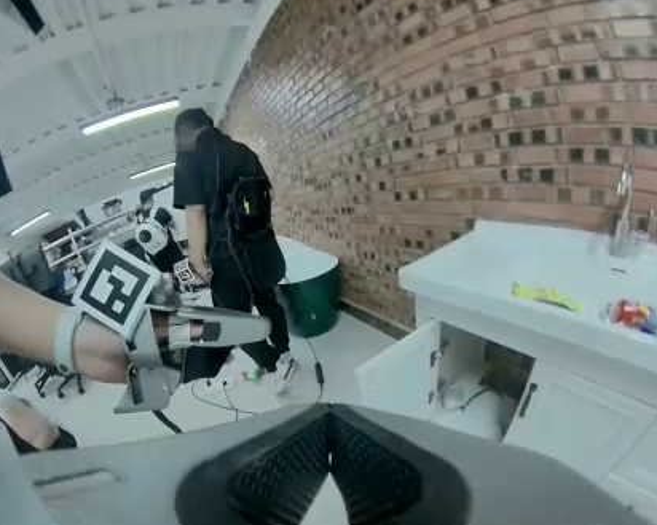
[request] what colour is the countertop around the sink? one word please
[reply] white
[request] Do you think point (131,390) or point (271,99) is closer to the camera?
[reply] point (131,390)
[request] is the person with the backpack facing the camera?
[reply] no, they're turned away from it.
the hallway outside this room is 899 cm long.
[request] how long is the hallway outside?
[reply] 899 cm
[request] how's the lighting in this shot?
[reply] bright, with a cool tint
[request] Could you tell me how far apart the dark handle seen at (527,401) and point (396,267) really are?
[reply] approx. 38.4 in
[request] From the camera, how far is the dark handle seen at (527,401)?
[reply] approx. 16.2 in
